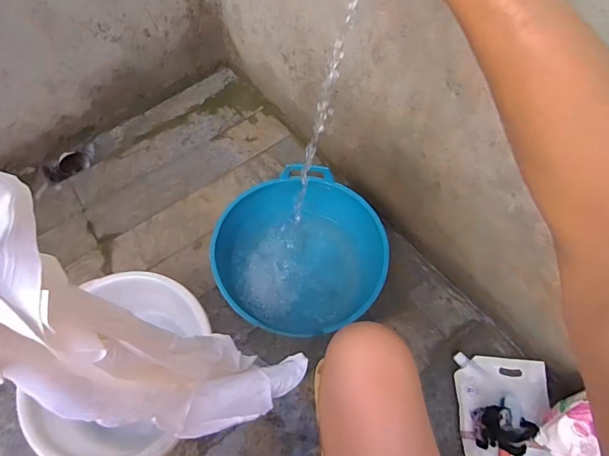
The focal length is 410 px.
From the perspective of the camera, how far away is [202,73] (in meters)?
1.427

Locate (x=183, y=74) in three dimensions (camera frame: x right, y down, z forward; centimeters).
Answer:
(-43.0, -54.6, 138.4)

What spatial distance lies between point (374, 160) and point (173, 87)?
31.47 inches

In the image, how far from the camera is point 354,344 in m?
0.530

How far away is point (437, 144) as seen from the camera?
2.666 feet

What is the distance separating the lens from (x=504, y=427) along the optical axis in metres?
0.858

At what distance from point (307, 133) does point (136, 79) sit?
0.595 metres

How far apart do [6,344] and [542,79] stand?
34.6 centimetres

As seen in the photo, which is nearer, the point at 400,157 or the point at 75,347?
the point at 75,347

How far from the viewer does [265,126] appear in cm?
133.1

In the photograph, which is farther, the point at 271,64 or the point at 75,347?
the point at 271,64

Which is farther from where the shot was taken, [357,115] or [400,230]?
[400,230]

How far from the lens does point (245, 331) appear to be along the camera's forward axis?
996mm

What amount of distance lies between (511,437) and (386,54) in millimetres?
791

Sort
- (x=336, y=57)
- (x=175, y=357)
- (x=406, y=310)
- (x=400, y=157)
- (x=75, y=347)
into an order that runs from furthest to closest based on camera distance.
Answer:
(x=406, y=310)
(x=400, y=157)
(x=336, y=57)
(x=175, y=357)
(x=75, y=347)

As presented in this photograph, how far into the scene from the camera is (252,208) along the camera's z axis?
1.015 m

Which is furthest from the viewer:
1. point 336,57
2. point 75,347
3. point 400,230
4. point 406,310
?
point 400,230

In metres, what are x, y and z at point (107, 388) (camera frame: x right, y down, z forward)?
(-0.167, 0.134, 0.344)

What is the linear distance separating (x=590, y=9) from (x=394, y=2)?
0.325 metres

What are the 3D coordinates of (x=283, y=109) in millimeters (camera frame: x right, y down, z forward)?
(-72, -382, 1276)

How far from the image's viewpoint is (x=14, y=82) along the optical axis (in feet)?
3.465

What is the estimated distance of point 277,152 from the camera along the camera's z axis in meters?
1.275

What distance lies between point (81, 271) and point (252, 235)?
0.484 metres
